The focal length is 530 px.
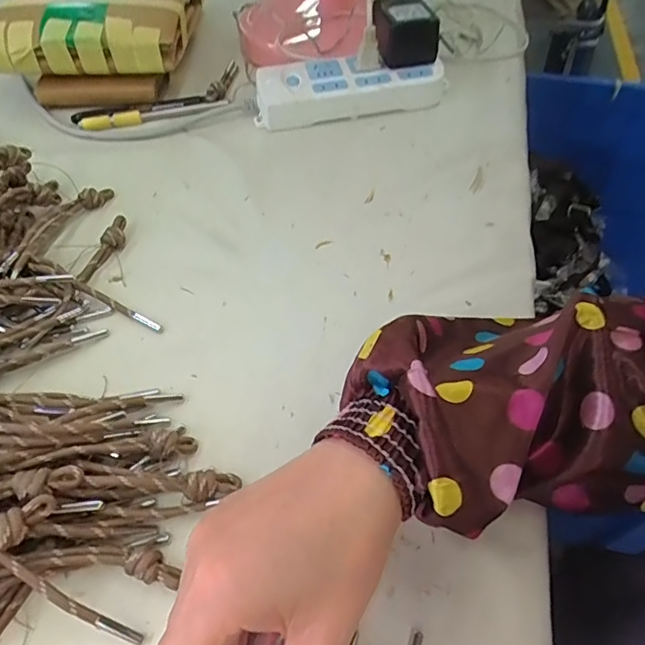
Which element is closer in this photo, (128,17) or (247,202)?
(247,202)

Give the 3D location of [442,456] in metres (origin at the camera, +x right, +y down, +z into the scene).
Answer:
(0.046, 0.051, 0.202)

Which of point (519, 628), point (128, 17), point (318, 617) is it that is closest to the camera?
point (318, 617)

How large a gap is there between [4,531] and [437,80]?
52.0cm

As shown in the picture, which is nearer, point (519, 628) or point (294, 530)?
point (294, 530)

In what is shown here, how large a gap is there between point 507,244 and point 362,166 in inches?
6.00

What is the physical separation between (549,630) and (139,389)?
269 millimetres

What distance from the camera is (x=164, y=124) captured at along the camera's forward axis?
1.746ft

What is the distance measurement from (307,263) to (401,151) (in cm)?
16.4

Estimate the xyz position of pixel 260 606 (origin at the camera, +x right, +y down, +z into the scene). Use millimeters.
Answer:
(-21, 97, 180)

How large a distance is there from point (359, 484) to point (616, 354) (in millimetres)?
163

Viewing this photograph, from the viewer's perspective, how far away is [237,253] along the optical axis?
0.422m

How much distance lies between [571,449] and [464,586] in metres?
0.088

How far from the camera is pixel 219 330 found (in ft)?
1.226

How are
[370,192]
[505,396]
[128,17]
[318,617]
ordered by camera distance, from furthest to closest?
1. [128,17]
2. [370,192]
3. [505,396]
4. [318,617]

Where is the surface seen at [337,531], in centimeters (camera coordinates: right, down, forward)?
(0.6, 7.6, 19.4)

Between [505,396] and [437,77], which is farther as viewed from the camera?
[437,77]

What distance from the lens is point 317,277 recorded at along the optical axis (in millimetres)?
403

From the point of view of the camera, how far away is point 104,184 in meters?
0.469

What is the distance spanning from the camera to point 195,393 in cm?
34.3

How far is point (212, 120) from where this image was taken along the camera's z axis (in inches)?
20.90

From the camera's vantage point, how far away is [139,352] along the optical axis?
364mm

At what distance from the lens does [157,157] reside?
0.499 metres
